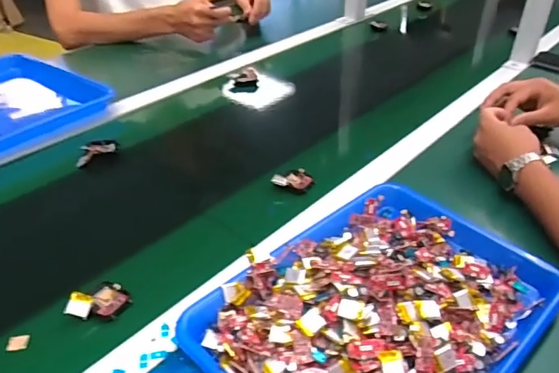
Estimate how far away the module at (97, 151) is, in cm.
69.1
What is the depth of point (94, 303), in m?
0.454
